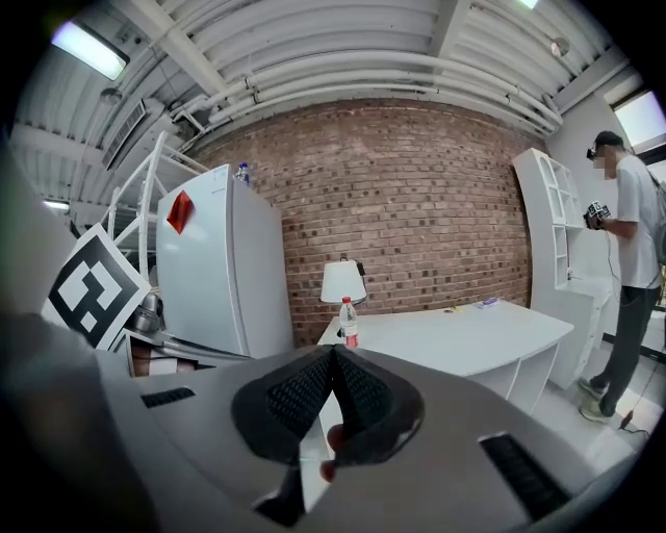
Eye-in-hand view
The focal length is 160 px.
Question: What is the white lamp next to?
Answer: A bottle with a red cap

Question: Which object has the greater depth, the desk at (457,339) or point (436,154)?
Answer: Out of the desk at (457,339) and point (436,154), the one further from the camera is point (436,154).

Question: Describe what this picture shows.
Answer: A wide fisheye view from a gripper shows a room with a brick wall, a pale fridge, a white desk with a lamp nearby, white shelving, and a person in a cap standing on the right.

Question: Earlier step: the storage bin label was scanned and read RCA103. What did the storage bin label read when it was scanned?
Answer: RCA103

